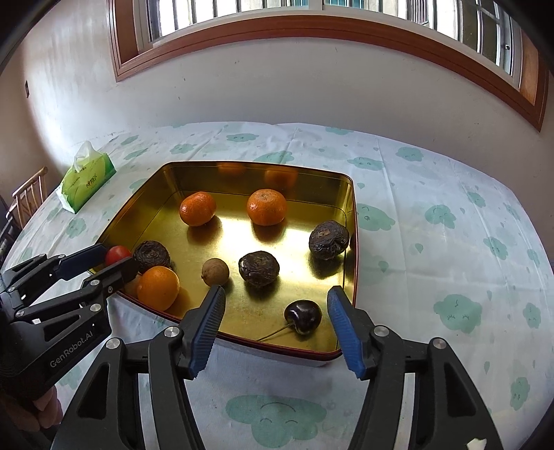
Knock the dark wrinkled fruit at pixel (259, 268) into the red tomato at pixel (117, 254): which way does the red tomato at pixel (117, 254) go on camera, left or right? left
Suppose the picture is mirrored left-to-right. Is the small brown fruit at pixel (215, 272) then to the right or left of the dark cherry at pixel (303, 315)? right
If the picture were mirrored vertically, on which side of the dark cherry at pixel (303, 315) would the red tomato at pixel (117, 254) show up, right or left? left
